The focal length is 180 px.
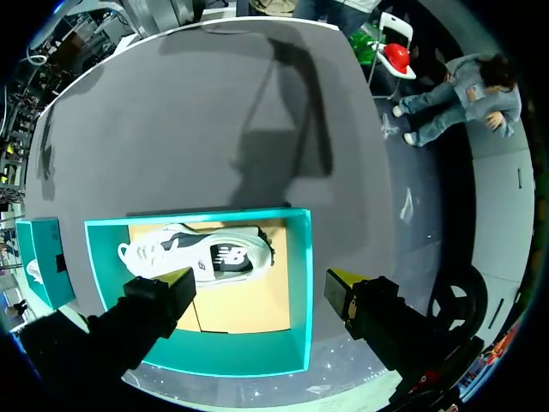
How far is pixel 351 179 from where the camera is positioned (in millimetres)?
374

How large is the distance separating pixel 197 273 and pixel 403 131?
1.912 m

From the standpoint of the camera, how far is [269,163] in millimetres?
358

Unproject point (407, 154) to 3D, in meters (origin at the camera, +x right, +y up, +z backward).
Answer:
(1.284, 0.479, -1.277)

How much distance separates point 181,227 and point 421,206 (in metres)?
1.908

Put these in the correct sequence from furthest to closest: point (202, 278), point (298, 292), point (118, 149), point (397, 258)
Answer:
point (397, 258)
point (118, 149)
point (298, 292)
point (202, 278)

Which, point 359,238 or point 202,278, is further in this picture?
point 359,238

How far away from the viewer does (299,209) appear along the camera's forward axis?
221mm

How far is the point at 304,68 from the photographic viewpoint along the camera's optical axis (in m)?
0.366

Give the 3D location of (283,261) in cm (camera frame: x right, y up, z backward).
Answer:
(3.0, -11.2, -35.4)

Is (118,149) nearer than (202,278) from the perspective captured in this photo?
No

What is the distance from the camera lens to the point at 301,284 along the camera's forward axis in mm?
255

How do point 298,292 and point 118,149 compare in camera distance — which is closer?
point 298,292

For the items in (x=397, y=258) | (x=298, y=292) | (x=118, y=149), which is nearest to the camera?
(x=298, y=292)

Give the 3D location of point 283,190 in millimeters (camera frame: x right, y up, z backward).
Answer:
(29, 31, -360)

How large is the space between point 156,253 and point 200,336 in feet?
0.758

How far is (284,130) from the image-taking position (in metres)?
0.361

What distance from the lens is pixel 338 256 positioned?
1.218 feet

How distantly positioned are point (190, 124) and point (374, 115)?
0.462 meters

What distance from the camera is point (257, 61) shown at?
355 millimetres

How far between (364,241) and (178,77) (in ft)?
2.020

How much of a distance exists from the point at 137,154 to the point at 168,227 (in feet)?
0.646

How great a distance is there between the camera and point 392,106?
4.150 ft
